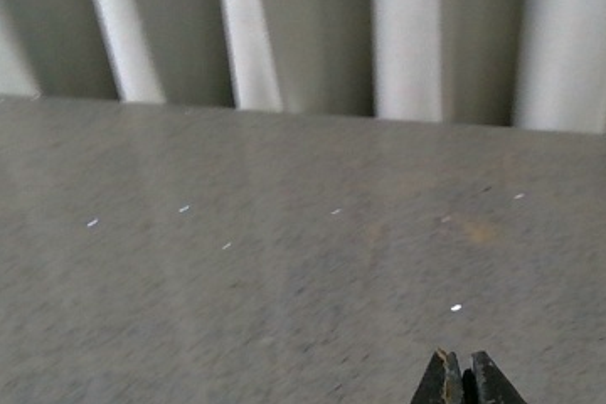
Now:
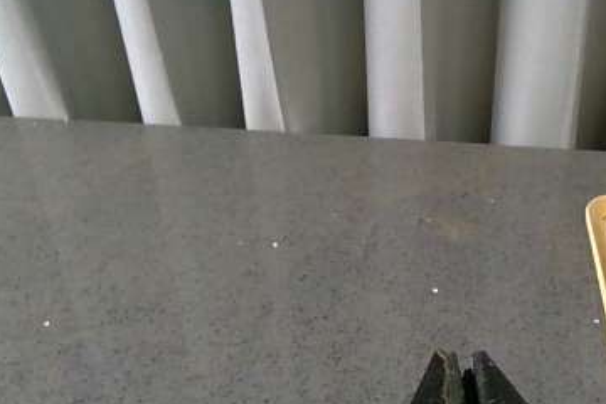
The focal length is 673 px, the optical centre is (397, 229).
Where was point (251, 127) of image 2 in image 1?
[244, 104]
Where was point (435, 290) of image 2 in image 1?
[456, 307]
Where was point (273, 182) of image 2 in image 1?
[267, 172]
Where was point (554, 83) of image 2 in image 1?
[591, 59]
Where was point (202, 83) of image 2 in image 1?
[188, 56]
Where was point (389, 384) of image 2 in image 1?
out of view
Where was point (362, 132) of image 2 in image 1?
[369, 109]
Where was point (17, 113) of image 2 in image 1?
out of view
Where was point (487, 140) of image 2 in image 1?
[511, 121]
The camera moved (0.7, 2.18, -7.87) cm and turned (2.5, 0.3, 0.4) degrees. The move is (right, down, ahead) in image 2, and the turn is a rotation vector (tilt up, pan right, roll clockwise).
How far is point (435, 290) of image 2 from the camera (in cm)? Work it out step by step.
Same point in image 1: (456, 307)
Lens distortion: small
With the camera's turn undone = (456, 307) rotated by (-2.5, -0.3, -0.4) degrees = (453, 336)
Disparity in y = 336 - 290 = 46 px
Pixels from centre = 336 - 229 = 107 px
Depth = (focal length * move down - pixels from centre * move ahead) / disparity = (673 * 2.18 - 107 * (-7.87)) / 46 = (1467.14 - (-842.09)) / 46 = 2309.23 / 46 = 50.2 cm
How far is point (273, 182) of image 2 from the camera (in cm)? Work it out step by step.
Same point in image 1: (267, 172)
Lens distortion: small
With the camera's turn undone = (267, 172) rotated by (-2.5, -0.3, -0.4) degrees = (263, 202)
Disparity in y = 202 - 182 = 20 px
Pixels from centre = 202 - 229 = -27 px
Depth = (focal length * move down - pixels from centre * move ahead) / disparity = (673 * 2.18 - (-27) * (-7.87)) / 20 = (1467.14 - 212.49) / 20 = 1254.65 / 20 = 62.7 cm
